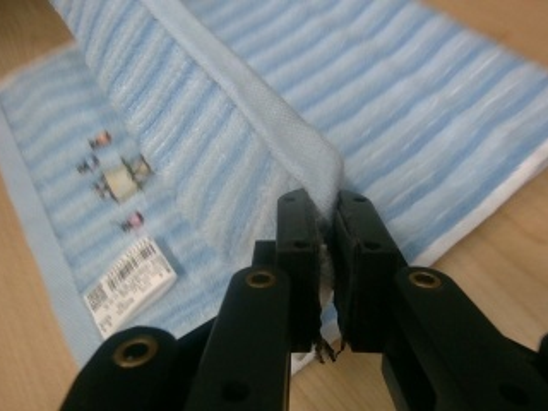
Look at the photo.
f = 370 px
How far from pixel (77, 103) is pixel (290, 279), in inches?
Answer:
8.2
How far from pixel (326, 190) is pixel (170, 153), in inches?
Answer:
4.0
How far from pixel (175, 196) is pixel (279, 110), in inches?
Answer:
2.7
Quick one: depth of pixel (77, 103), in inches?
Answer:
9.0
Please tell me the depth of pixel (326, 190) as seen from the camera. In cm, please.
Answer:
11.1
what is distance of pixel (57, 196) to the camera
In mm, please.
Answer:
198
